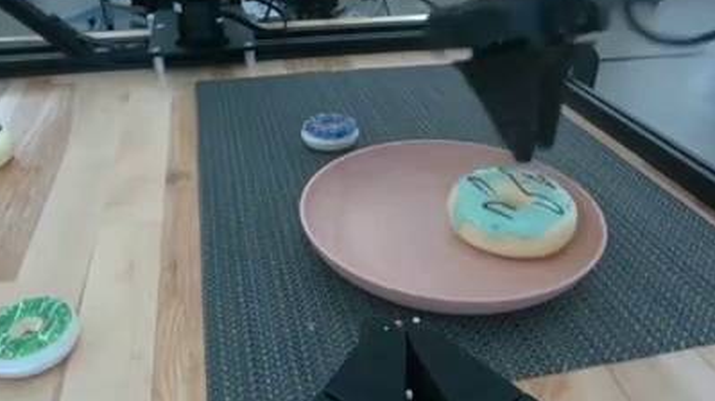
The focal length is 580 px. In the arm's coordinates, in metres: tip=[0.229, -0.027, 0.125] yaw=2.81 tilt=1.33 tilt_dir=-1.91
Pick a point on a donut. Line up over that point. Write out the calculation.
Donut: pixel (515, 210)
Where the gripper would land: below the image
Error right in the image: about 0.099 m
Error up in the image: about 0.231 m
Image right, in the arm's axes = (cos(yaw), sin(yaw)) = (cos(2.81), sin(2.81)) = (-0.946, 0.326)
Image up, in the arm's axes = (-sin(yaw), cos(yaw)) = (-0.326, -0.946)
Move = error right * image right + error up * image up = 0.099 * (-0.946, 0.326) + 0.231 * (-0.326, -0.946) = (-0.169, -0.186) m
New position = tip + move = (0.229, -0.027) + (-0.169, -0.186) = (0.060, -0.213) m
Distance to move = sqrt((-0.169)^2 + (-0.186)^2) = 0.251 m
Already lined up (within 0.02 m)? 0.251 >= 0.02, so no
